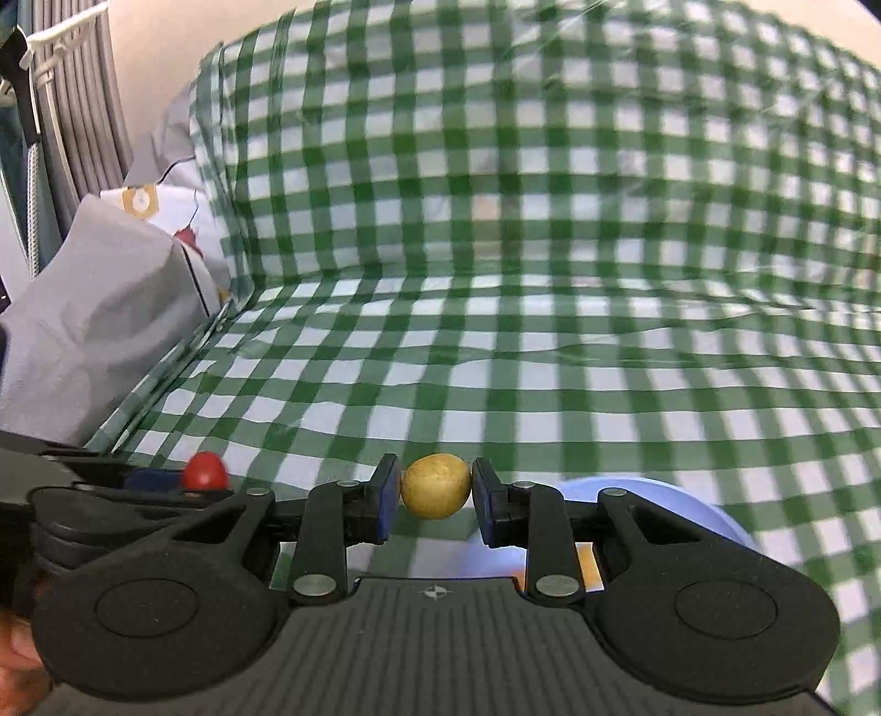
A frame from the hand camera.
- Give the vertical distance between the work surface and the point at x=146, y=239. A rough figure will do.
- 16 cm
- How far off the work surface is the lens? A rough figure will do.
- 26 cm
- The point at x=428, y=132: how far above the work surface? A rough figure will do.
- 18 cm
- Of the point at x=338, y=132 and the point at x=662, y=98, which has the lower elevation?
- The point at x=338, y=132
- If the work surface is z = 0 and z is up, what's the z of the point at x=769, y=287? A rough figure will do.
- 0 cm
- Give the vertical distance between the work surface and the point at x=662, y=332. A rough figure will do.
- 0 cm
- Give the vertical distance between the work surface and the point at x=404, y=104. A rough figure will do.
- 22 cm
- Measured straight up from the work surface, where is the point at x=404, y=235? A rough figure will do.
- 5 cm
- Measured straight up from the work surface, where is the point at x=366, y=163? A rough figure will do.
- 15 cm
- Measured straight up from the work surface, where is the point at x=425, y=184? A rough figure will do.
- 12 cm
